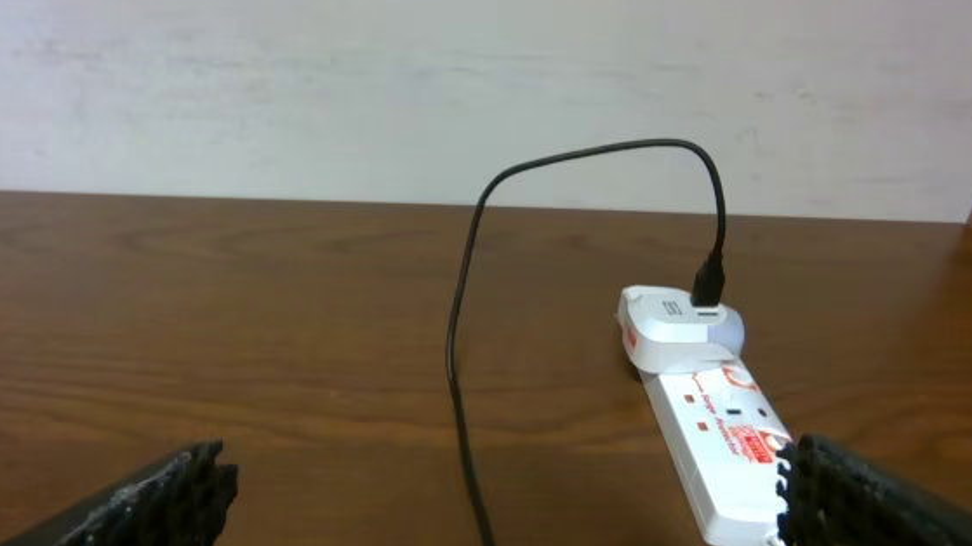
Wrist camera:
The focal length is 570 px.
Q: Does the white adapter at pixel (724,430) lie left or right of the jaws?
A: right
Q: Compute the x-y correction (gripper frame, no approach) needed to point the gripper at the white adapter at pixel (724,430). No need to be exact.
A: 13 centimeters right, then 13 centimeters down
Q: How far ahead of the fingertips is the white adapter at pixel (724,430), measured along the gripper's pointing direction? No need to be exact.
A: 18 centimeters
